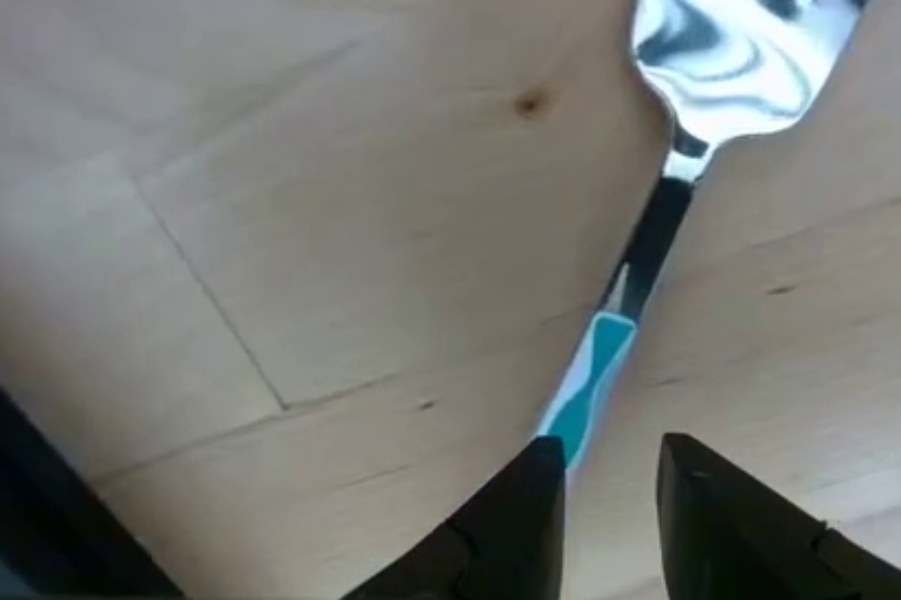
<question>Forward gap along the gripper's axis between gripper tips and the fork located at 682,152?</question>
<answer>The fork located at 682,152: 1.0 centimetres.</answer>
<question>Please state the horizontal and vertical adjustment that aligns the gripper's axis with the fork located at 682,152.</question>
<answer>The gripper should go 1.0 centimetres to the right and 4.7 centimetres up.</answer>
